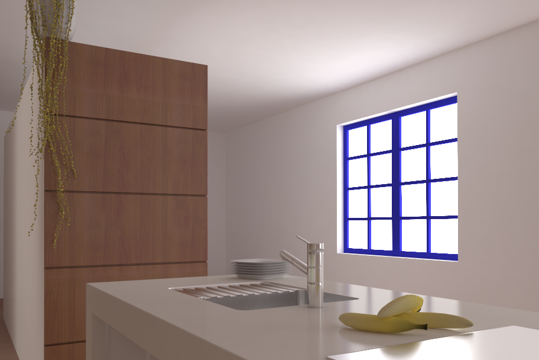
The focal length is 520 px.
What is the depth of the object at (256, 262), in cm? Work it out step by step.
Opposite edges: (231, 263), (288, 263)
True size ≈ 24.1 cm
Size in the image = 288 − 231 = 57 px
Depth = focal length × true size / size in the image = 520 × 24.1 / 57 = 219.9 cm
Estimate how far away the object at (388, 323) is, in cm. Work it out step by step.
Opposite edges: (339, 319), (427, 328)
True size ≈ 18.2 cm
Size in the image = √((427 − 339)² + (328 − 319)²) = 88 px
Depth = focal length × true size / size in the image = 520 × 18.2 / 88 = 107.5 cm
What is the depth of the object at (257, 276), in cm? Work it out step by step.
Opposite edges: (236, 275), (286, 275)
True size ≈ 21.3 cm
Size in the image = 286 − 236 = 50 px
Depth = focal length × true size / size in the image = 520 × 21.3 / 50 = 221.5 cm
